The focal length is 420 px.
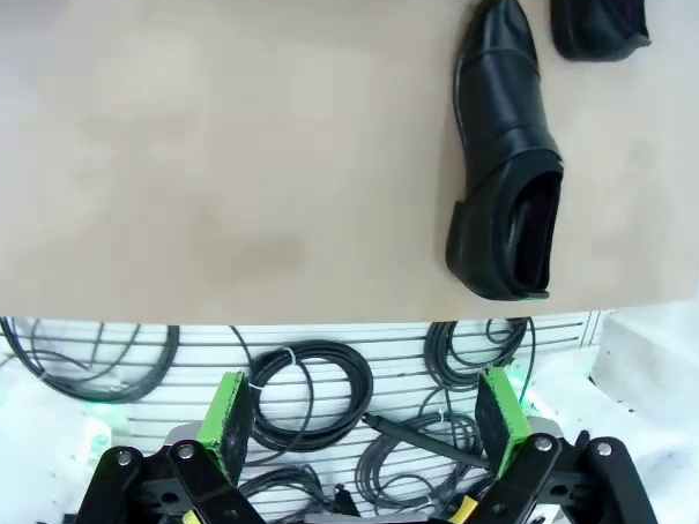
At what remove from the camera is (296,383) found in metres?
0.541

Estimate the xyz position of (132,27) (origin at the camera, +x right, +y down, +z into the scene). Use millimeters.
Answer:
(-165, -178, 252)

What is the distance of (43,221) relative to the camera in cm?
27.1

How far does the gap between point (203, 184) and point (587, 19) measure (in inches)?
15.03

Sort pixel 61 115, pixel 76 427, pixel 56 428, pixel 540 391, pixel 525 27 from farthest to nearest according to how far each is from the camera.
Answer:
pixel 540 391
pixel 76 427
pixel 56 428
pixel 525 27
pixel 61 115

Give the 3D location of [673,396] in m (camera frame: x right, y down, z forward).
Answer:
(1.347, 0.559, 1.304)

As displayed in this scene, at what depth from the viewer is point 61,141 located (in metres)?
0.260

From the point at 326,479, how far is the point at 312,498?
0.045 m

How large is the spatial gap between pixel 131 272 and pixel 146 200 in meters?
0.060

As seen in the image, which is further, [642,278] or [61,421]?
[642,278]

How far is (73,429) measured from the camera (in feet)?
1.348

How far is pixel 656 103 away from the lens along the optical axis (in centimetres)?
42.7

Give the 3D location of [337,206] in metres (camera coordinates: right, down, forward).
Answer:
(-0.010, -0.046, 0.343)

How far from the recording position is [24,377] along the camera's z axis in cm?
40.8

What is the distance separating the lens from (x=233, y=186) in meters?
0.313

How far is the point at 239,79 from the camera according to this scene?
0.290 m

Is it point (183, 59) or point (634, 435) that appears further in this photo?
point (634, 435)

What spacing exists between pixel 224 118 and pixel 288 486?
1.712ft

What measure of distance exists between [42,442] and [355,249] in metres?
0.420

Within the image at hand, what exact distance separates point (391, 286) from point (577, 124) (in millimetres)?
273

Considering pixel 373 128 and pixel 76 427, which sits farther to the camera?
pixel 76 427

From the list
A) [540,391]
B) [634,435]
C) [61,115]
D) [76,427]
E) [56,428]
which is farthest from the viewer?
[540,391]

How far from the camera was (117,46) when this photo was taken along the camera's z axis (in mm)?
253
